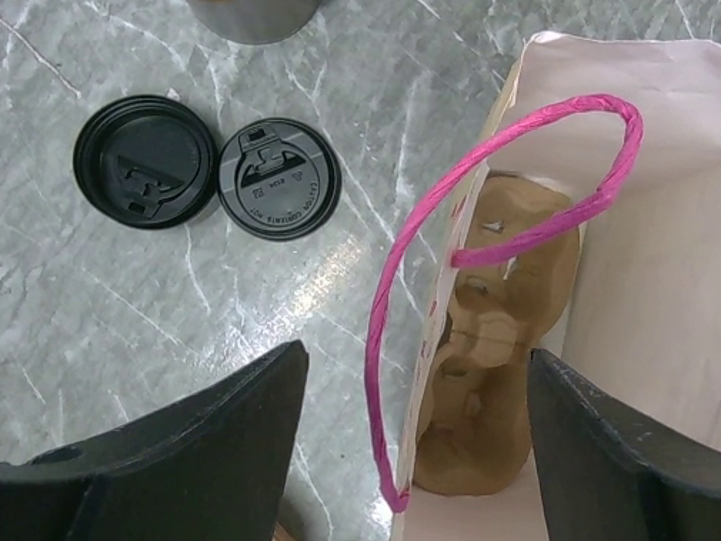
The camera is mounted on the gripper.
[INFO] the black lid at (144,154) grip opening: 95 millimetres
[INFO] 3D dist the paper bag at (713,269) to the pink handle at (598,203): 144 millimetres
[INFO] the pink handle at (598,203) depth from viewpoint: 126 millimetres
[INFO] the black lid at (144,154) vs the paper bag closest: the paper bag
